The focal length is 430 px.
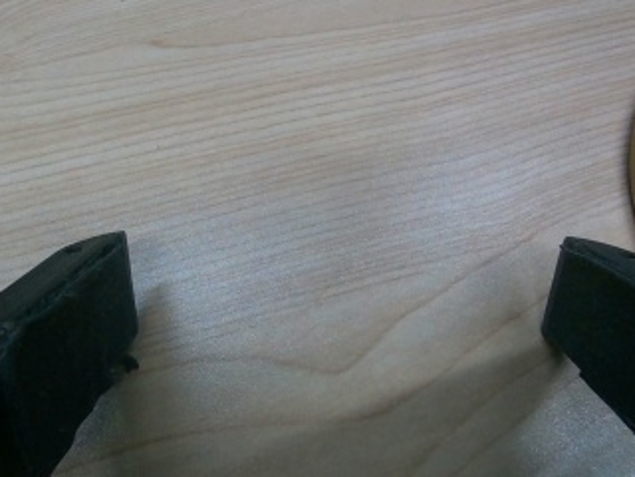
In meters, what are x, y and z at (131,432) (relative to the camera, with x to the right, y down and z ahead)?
(-0.047, 0.049, 0.107)

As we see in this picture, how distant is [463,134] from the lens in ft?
0.479

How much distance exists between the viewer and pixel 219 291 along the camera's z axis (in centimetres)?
12.1

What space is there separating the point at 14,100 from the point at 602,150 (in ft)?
0.647

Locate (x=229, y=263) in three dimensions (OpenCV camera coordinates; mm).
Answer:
(-26, 7, 124)

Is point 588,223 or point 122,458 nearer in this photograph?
point 122,458

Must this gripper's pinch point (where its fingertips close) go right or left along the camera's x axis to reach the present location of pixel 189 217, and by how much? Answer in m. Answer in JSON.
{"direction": "left", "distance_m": 0.043}

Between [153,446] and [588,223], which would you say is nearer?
[153,446]

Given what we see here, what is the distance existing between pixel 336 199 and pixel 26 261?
0.300ft

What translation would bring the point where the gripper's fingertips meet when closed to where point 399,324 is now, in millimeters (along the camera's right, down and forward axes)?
(18, 17, 8)

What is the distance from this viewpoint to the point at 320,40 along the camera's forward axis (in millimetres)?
156

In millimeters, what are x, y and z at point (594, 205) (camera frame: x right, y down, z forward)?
(89, -10, 141)

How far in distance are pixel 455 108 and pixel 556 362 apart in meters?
0.086

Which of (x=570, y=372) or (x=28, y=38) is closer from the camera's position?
(x=570, y=372)

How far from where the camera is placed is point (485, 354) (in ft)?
0.398

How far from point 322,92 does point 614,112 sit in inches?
4.05

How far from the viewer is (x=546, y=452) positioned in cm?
11.4

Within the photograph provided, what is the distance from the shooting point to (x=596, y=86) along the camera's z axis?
15.8 cm

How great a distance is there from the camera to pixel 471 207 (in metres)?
0.137

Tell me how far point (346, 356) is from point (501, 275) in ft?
0.172

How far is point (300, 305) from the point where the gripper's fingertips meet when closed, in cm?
1.7

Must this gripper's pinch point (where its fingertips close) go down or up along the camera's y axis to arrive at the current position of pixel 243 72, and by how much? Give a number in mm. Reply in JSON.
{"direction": "up", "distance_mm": 65}

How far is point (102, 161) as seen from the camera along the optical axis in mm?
132

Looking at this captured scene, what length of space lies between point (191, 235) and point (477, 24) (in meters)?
0.131

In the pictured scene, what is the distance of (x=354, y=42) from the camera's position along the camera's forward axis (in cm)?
15.7
